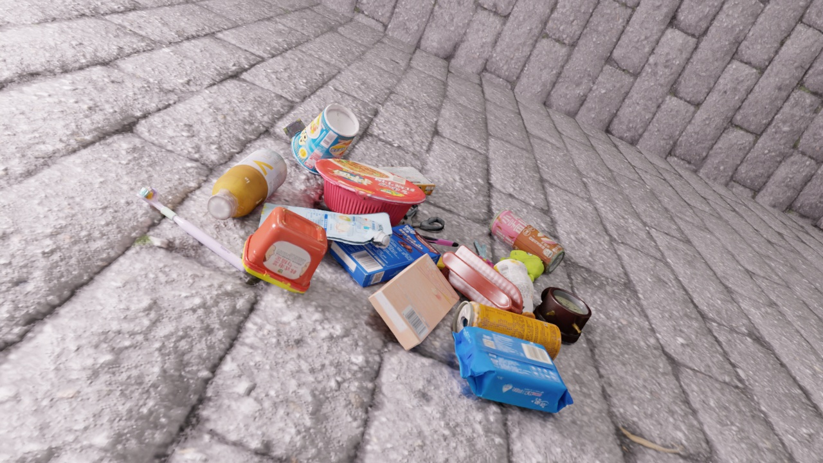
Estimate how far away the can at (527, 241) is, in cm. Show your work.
Opposite edges: (494, 216), (560, 263)
Real size across the line of sight ≈ 15.6 cm
Size in the image = √((560 - 494)² + (263 - 216)²) = 81 px
Focal length ≈ 590 px
Depth = focal length · real size / size in the image = 590 · 15.6 / 81 = 113.6 cm
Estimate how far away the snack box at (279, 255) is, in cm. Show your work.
Opposite edges: (248, 236), (315, 270)
Real size across the line of sight ≈ 9.5 cm
Size in the image = √((315 - 248)² + (270 - 236)²) = 75 px
Depth = focal length · real size / size in the image = 590 · 9.5 / 75 = 74.7 cm
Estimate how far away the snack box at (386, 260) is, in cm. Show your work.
Opposite edges: (329, 249), (440, 255)
Real size across the line of sight ≈ 16.9 cm
Size in the image = √((440 - 329)² + (255 - 249)²) = 111 px
Depth = focal length · real size / size in the image = 590 · 16.9 / 111 = 89.8 cm
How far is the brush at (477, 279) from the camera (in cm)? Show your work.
Opposite edges: (445, 252), (521, 313)
Real size across the line of sight ≈ 14.7 cm
Size in the image = √((521 - 445)² + (313 - 252)²) = 97 px
Depth = focal length · real size / size in the image = 590 · 14.7 / 97 = 89.4 cm
